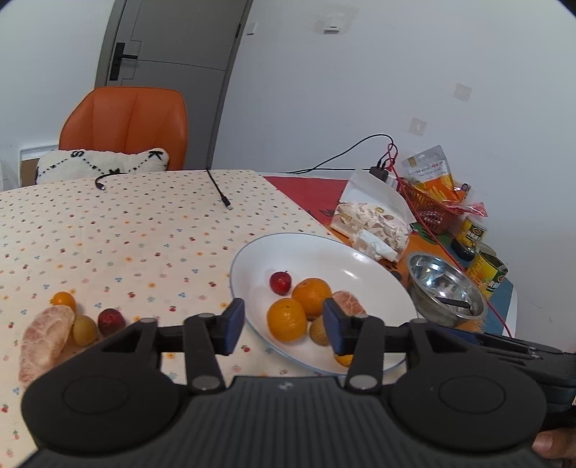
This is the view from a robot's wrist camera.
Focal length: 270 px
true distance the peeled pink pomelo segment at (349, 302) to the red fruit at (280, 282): 8 cm
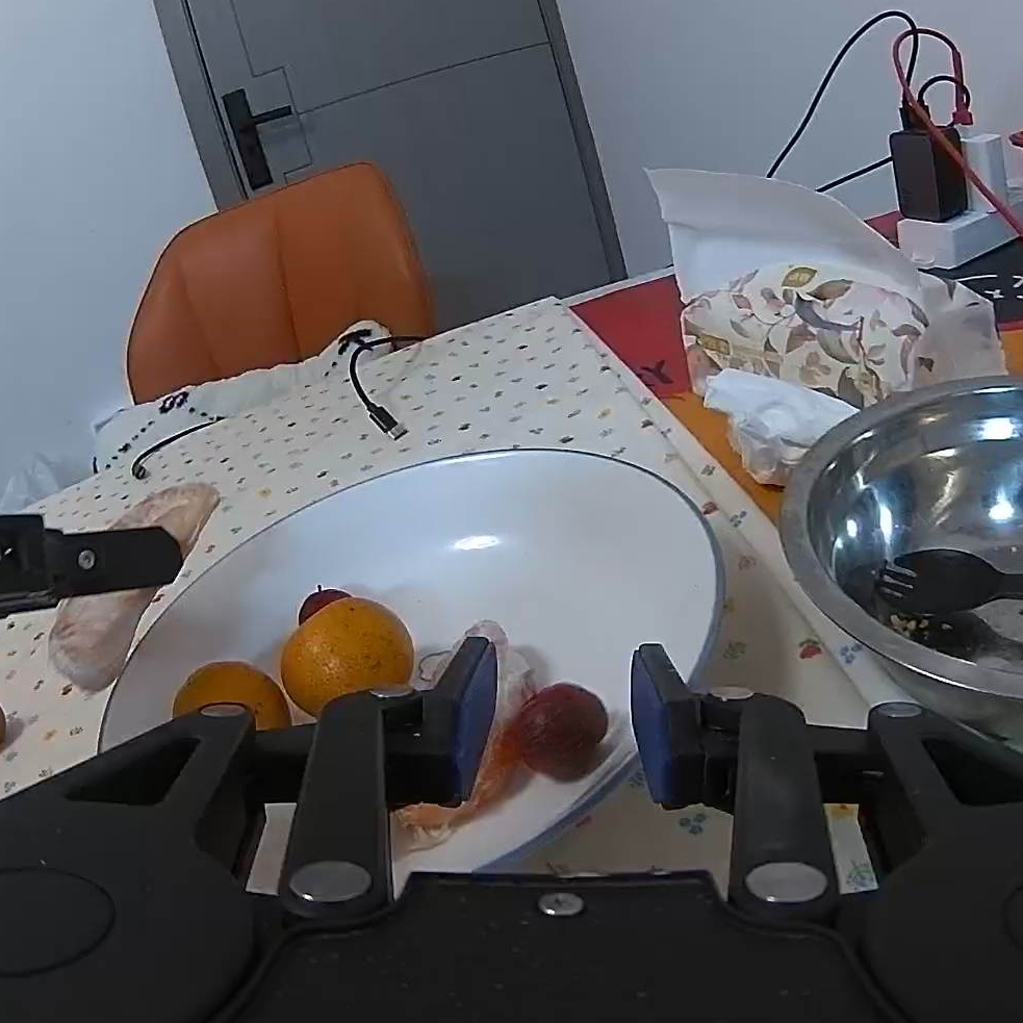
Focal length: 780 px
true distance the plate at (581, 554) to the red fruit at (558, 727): 9 cm
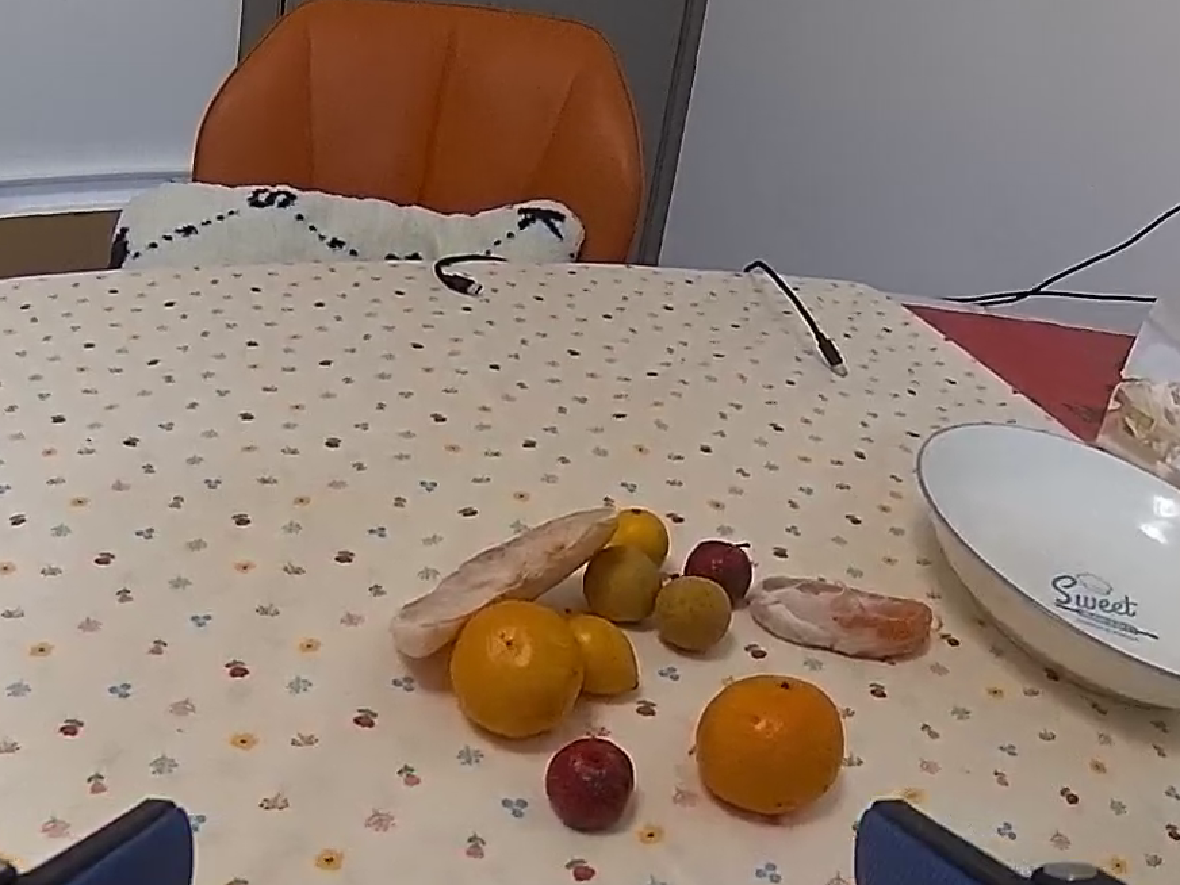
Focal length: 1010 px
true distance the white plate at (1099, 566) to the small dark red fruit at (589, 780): 31 cm
